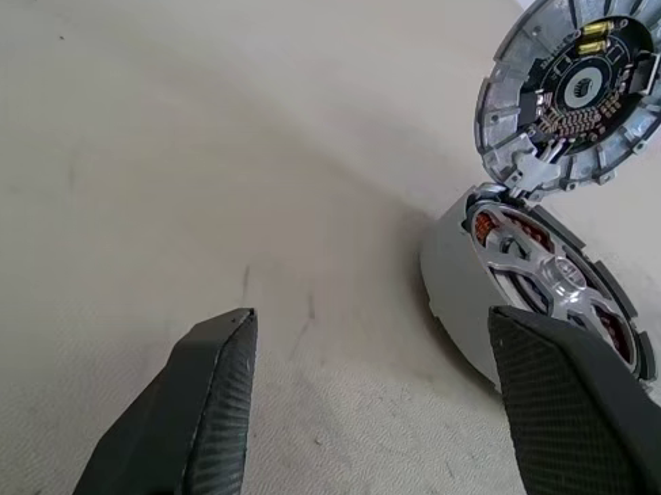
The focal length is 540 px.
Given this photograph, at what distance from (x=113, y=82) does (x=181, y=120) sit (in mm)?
23

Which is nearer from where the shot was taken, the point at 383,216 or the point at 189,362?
the point at 189,362

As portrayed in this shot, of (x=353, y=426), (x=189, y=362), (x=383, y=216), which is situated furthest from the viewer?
(x=383, y=216)

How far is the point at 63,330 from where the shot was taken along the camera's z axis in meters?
0.107

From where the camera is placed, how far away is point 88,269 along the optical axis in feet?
0.393

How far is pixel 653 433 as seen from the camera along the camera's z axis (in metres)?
0.064

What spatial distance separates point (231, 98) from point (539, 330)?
0.492 ft

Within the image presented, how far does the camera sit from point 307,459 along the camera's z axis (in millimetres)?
119

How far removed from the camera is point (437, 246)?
0.187 meters

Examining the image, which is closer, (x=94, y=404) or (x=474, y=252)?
(x=94, y=404)

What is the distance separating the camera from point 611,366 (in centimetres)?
7.5

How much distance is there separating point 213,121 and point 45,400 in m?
0.115

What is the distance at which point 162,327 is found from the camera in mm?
120

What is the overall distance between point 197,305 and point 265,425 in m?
0.033

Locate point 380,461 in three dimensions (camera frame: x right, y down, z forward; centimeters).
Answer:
(1.3, 5.4, 13.0)

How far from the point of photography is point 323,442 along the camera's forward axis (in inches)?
4.88

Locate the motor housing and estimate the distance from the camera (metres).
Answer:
(532, 289), 0.180 metres

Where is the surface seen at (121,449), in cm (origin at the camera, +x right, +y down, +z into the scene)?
(-2.7, 2.7, 6.8)
